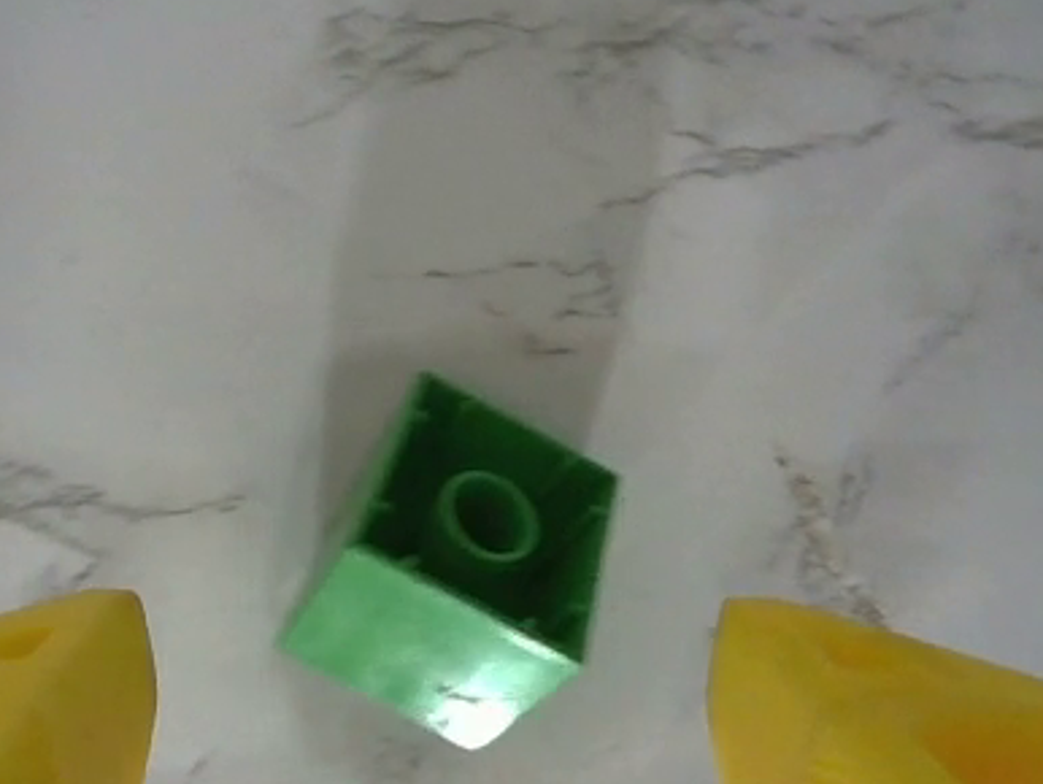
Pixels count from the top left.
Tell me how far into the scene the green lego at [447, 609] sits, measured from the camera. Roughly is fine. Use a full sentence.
Along the camera's viewing axis, the green lego at [447, 609] is 12 centimeters out.
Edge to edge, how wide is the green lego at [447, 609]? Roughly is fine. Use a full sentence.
The green lego at [447, 609] is approximately 3 centimeters in width.
